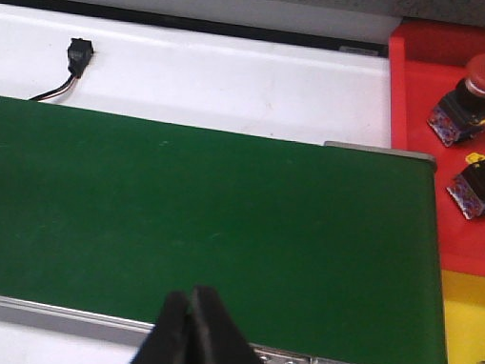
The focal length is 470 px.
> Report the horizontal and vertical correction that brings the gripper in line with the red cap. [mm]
219 to the right, 38 up
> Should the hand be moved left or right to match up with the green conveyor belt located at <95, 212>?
left
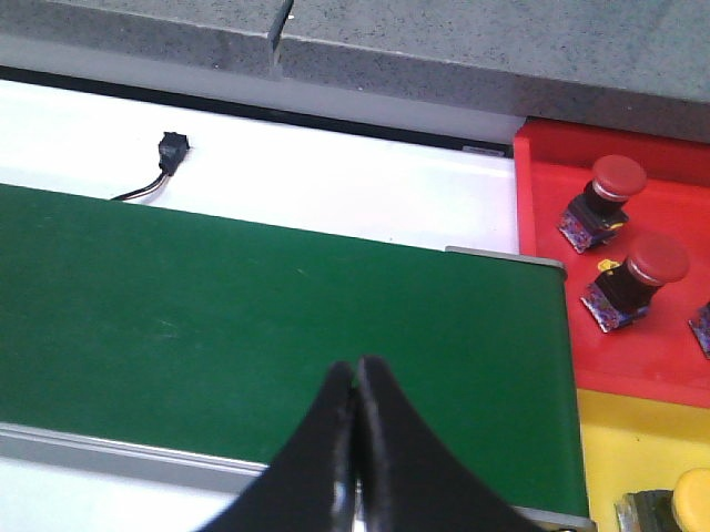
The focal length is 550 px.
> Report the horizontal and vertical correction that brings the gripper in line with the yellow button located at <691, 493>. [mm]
160 to the right, 130 down
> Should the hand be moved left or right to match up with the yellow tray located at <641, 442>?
right
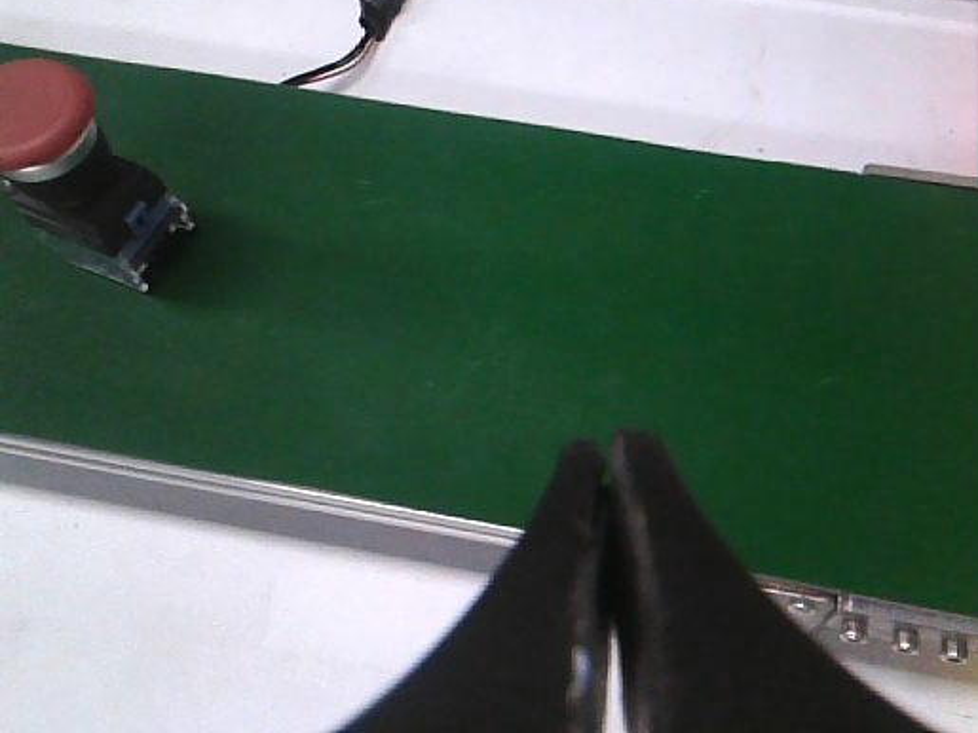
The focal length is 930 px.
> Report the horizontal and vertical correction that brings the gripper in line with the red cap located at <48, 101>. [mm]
159 to the left, 19 up
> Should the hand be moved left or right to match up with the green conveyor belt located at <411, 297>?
left
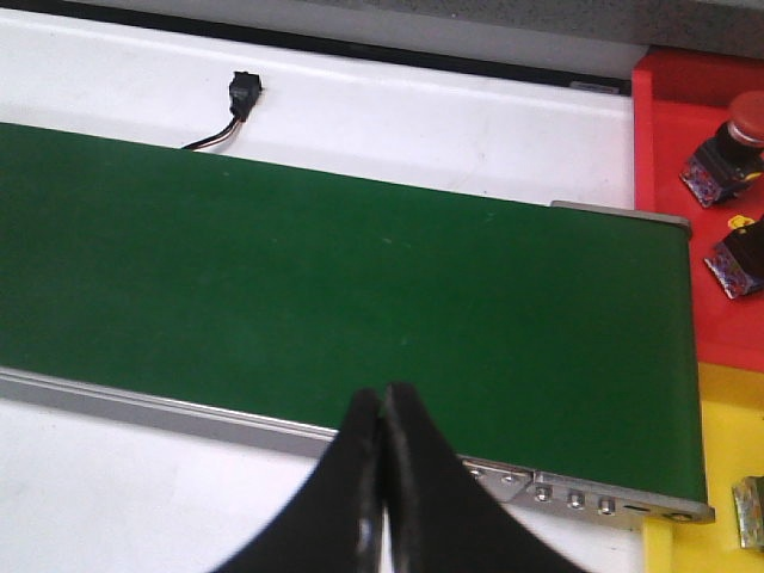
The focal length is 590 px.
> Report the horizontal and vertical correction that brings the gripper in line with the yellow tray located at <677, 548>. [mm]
153 to the right, 173 down
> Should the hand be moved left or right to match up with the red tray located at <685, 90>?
right
